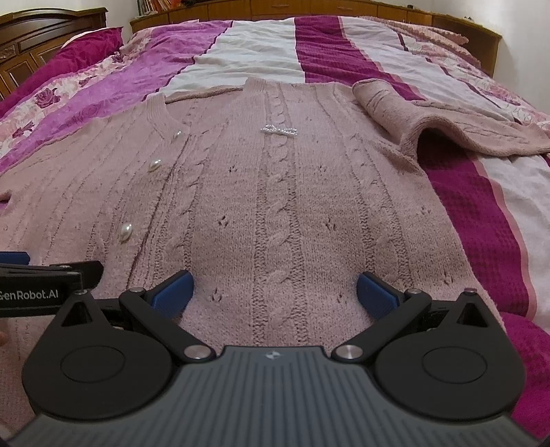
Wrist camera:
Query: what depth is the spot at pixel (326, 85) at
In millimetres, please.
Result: 329 millimetres
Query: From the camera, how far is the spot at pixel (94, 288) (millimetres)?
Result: 131 millimetres
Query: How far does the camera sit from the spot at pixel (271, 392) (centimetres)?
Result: 4.3 centimetres
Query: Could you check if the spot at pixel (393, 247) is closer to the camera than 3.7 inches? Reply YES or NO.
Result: NO
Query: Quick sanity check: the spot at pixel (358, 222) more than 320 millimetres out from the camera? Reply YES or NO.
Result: NO
